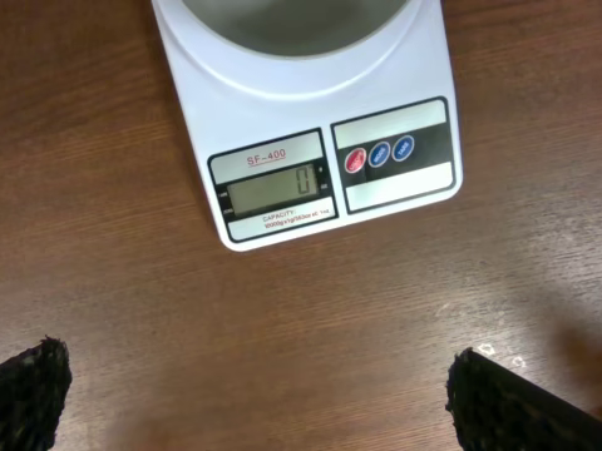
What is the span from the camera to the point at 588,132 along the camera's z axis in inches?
10.85

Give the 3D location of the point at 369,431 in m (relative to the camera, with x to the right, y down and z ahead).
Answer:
(0.049, 0.151, 0.301)

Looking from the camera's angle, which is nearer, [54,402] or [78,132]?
[54,402]

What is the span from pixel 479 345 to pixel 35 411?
0.941ft

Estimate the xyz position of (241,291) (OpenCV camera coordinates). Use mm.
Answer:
(-41, 44, 272)

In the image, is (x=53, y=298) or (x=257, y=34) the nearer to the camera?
(x=257, y=34)

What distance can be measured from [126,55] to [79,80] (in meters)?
0.033

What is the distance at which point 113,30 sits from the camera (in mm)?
235

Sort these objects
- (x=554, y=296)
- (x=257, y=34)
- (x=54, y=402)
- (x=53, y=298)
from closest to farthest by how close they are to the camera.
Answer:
(x=54, y=402)
(x=257, y=34)
(x=53, y=298)
(x=554, y=296)

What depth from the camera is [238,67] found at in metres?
0.210

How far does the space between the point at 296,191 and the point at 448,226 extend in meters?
0.107

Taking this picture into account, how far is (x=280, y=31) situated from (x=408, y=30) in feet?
0.245

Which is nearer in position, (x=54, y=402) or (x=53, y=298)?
(x=54, y=402)

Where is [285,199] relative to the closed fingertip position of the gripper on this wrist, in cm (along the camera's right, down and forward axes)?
(-0.1, -4.9, 15.0)

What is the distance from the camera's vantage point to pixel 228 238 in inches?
9.74

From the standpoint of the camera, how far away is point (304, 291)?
276 millimetres

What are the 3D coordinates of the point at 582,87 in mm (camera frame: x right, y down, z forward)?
(176, -87, 270)

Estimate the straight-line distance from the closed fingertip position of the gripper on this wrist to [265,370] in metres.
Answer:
0.202

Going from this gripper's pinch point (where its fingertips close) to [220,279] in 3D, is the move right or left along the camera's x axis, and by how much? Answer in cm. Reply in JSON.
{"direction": "left", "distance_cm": 4.5}

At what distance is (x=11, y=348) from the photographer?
10.33 inches

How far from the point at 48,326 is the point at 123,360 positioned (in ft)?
0.183

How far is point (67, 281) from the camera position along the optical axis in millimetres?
258

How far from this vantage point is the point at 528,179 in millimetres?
278

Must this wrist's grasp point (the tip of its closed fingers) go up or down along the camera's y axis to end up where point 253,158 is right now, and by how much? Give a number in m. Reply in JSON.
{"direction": "up", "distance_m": 0.073}

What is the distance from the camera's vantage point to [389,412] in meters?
0.300

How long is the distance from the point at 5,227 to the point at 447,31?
1.000ft

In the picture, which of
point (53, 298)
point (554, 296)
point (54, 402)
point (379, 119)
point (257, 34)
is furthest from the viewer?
point (554, 296)
